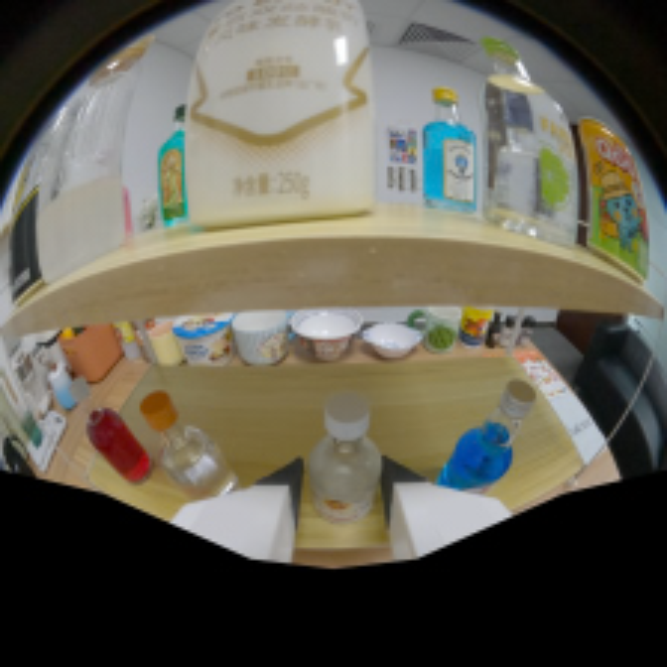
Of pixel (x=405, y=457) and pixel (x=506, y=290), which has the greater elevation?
pixel (x=506, y=290)
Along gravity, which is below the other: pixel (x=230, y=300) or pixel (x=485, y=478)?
pixel (x=485, y=478)
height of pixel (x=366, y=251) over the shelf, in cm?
16.7
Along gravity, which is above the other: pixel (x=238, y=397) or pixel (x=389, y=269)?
pixel (x=389, y=269)
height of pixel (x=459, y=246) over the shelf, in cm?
16.8
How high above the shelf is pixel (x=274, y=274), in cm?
16.4
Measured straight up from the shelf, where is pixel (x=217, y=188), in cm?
17.9
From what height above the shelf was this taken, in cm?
17.4
